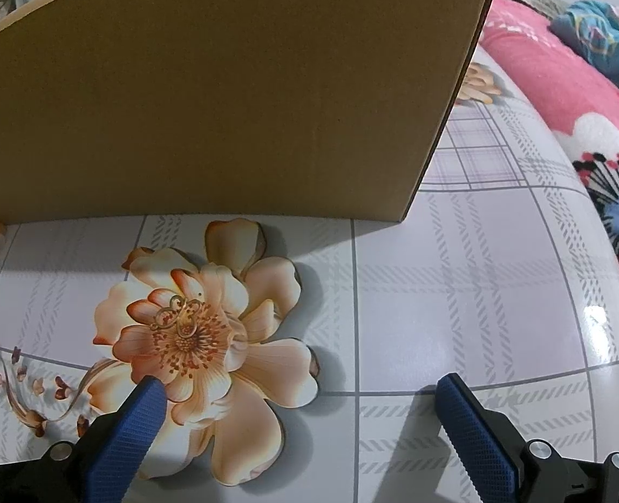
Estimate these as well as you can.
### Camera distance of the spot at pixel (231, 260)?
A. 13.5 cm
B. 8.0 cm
A. 13.5 cm

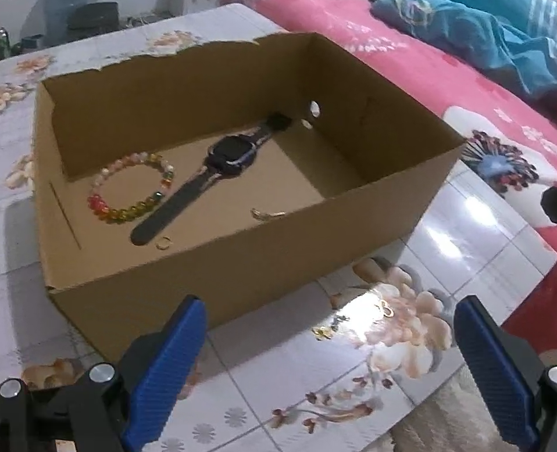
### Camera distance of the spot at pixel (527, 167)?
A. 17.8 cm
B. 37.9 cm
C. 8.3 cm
B. 37.9 cm

